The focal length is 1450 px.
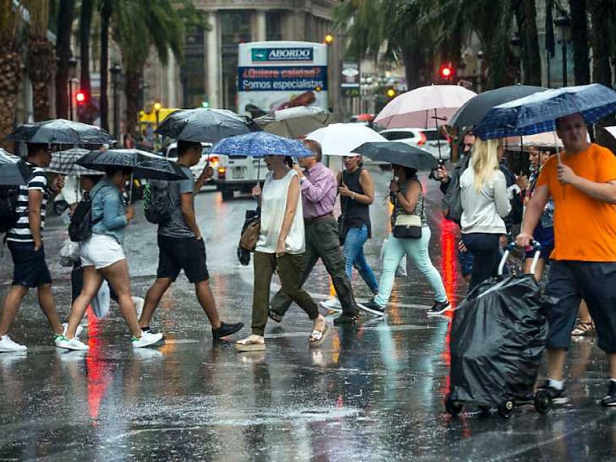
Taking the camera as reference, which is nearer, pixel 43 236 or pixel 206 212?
pixel 43 236

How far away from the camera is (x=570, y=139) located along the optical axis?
27.9ft

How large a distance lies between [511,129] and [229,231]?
59.4 feet

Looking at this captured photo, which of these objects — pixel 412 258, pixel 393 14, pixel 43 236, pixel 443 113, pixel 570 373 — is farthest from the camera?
pixel 393 14

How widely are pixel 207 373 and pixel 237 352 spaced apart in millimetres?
1065

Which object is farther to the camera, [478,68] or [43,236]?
[478,68]

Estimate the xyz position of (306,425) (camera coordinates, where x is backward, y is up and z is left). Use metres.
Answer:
(-8.27, -1.10, 0.01)

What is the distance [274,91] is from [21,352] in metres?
30.9

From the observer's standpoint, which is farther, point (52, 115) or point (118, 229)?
point (52, 115)

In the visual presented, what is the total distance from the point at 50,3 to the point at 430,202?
14.8m

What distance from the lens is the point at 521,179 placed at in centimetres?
1264

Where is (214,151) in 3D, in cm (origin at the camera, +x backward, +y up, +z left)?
(-1125, 62, 72)

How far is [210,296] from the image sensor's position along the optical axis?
12.2 metres

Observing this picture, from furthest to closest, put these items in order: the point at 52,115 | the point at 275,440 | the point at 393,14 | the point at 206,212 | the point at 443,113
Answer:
the point at 52,115, the point at 393,14, the point at 206,212, the point at 443,113, the point at 275,440

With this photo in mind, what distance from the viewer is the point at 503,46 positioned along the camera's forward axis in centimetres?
3895

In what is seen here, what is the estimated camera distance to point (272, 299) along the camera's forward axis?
14.2 m

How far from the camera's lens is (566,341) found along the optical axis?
858 cm

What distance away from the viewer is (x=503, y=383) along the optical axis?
8.18 meters

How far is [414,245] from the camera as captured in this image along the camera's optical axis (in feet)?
45.1

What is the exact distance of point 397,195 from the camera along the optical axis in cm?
1363

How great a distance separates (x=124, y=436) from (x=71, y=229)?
12.3ft

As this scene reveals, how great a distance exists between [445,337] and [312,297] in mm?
3580

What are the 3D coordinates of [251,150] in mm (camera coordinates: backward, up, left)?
(-11205, 623, 433)
